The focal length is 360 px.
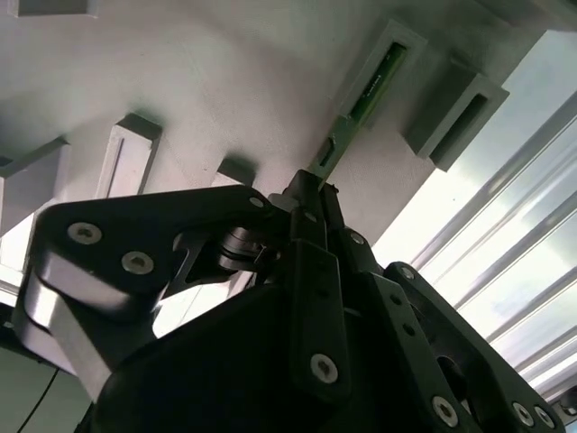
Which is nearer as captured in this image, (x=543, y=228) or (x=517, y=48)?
(x=517, y=48)

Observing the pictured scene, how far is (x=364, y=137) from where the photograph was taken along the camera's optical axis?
0.159m

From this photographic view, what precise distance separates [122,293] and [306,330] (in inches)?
1.43

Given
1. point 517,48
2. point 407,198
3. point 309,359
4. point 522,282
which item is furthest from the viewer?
point 522,282

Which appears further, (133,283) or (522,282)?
(522,282)

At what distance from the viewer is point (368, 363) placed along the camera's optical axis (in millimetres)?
81

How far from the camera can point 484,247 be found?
19.6 cm

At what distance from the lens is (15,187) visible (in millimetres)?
147

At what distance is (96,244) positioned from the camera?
2.90 inches

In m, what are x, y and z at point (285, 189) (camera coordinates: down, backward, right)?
(-0.011, -0.161, -0.001)

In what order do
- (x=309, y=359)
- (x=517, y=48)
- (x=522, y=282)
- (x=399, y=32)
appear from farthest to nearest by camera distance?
(x=522, y=282) → (x=517, y=48) → (x=399, y=32) → (x=309, y=359)

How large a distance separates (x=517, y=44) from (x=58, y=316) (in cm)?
17.4

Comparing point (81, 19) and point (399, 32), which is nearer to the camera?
point (399, 32)

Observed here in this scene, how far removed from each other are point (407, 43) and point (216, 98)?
78mm

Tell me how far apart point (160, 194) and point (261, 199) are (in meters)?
0.036

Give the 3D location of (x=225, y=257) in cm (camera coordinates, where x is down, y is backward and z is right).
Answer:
(1.4, -11.2, -1.9)

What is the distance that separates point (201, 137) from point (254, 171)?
0.029m

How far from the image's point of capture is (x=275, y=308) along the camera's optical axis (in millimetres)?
85

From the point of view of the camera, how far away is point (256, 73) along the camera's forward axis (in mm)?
147

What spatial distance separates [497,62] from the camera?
0.141 m

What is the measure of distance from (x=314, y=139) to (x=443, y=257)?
104 mm

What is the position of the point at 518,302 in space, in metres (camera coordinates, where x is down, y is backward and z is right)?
(0.054, -0.216, 0.141)

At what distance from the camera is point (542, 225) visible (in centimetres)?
18.6
